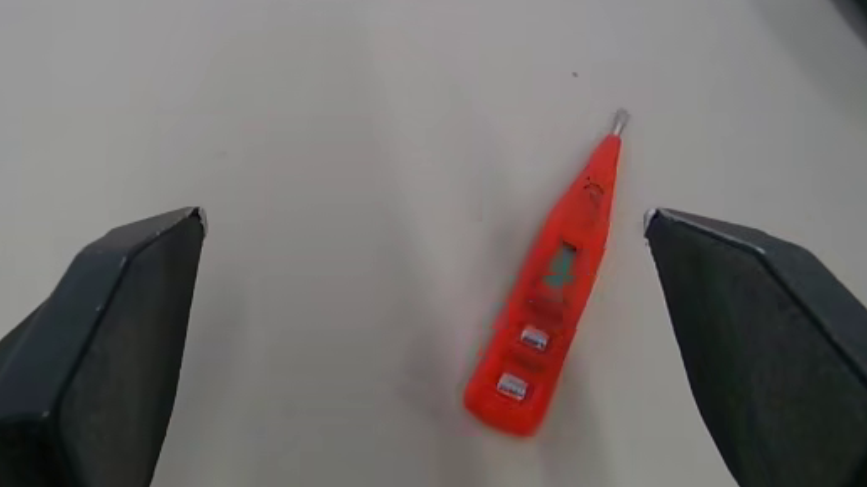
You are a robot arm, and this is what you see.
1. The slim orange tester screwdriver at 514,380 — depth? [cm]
15.3 cm
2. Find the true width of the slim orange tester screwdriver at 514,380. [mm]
18 mm
